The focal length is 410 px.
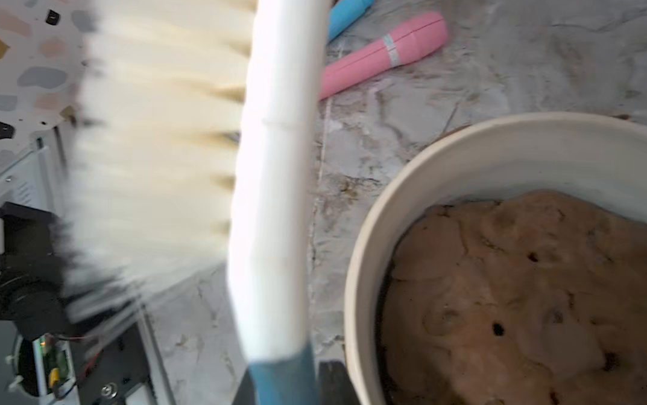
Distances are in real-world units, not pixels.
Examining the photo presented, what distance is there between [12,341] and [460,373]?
1.587ft

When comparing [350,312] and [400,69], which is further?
[400,69]

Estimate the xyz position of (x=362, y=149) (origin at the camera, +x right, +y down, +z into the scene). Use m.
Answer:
(0.041, -0.057, 0.450)

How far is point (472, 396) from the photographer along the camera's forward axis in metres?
0.240

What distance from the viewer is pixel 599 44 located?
0.432 metres

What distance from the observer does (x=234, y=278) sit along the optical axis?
0.069 m

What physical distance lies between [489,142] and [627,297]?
0.107 m

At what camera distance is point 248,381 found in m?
0.085

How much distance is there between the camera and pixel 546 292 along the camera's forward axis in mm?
252

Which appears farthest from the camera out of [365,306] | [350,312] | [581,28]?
[581,28]

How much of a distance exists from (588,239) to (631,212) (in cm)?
2.9

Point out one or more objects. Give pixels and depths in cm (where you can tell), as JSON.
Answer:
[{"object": "ceramic pot", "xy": [540, 150], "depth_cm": 24.9}, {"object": "scrubbing brush", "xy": [178, 43]}]

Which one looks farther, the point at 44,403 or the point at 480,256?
the point at 44,403

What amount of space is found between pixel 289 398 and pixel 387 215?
0.171m

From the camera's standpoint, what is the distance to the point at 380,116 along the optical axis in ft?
1.515

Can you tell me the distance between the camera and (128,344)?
0.417 meters

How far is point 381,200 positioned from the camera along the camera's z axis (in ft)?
0.747

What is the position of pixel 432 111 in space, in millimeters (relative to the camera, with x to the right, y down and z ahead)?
(118, -95, 447)
